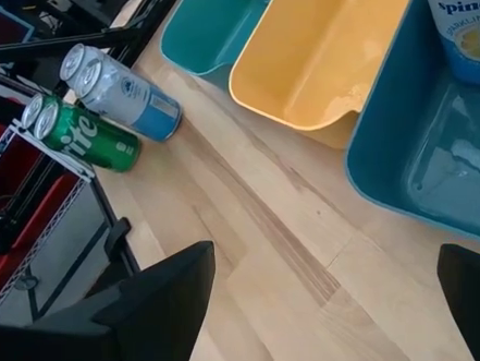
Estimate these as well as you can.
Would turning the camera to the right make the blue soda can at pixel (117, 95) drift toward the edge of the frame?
Yes.

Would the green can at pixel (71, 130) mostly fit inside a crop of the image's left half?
Yes.

